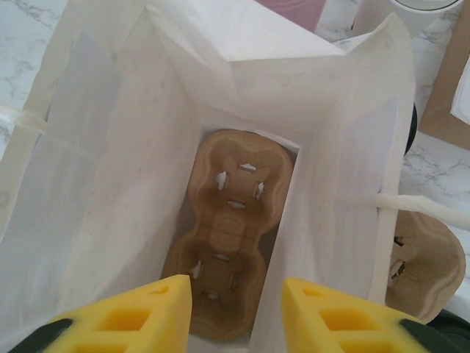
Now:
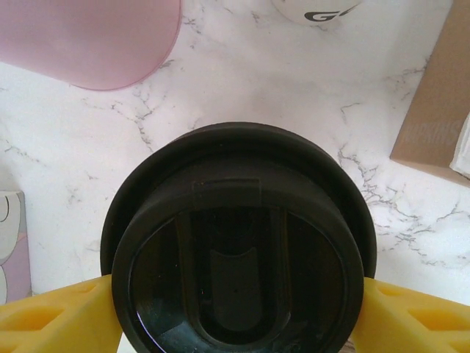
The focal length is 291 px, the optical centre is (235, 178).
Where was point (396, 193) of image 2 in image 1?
[423, 150]
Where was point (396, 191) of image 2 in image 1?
[423, 149]
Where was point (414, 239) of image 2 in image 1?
[437, 179]
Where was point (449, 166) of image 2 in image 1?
[450, 112]
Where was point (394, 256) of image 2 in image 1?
[425, 188]
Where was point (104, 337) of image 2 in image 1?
on the gripper
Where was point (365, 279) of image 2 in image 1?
on the gripper
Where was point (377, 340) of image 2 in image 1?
on the gripper
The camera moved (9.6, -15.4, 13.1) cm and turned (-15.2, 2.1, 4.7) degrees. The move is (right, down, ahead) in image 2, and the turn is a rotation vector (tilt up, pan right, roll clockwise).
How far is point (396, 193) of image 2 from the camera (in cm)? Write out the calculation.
In image 1: (423, 150)
Lens distortion: small
Without the rotation = (423, 150) rotated by (15.2, -2.1, -4.7) degrees = (414, 54)
Parallax in y = 54 - 193 = -139 px
Pixels from centre = 54 - 178 = -124 px
Depth = (focal length * move down - pixels from centre * move ahead) / parallax = (291 * (-15.4) - (-124) * 13.1) / (-139) = (-4481.4 - (-1624.4)) / (-139) = -2857 / (-139) = 20.6 cm
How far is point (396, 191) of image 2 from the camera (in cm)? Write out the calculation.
In image 1: (423, 149)
Lens distortion: small
Without the rotation = (423, 149) rotated by (15.2, -2.1, -4.7) degrees = (415, 53)
Parallax in y = 53 - 191 = -138 px
Pixels from centre = 53 - 178 = -125 px
Depth = (focal length * move down - pixels from centre * move ahead) / parallax = (291 * (-15.4) - (-125) * 13.1) / (-138) = (-4481.4 - (-1637.5)) / (-138) = -2843.9 / (-138) = 20.6 cm
